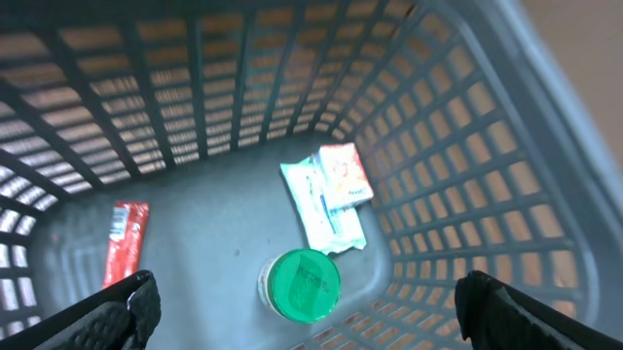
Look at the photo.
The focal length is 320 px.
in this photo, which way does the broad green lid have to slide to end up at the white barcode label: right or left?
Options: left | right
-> left
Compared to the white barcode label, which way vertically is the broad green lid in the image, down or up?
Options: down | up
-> down
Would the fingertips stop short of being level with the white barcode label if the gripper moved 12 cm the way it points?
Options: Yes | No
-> Yes
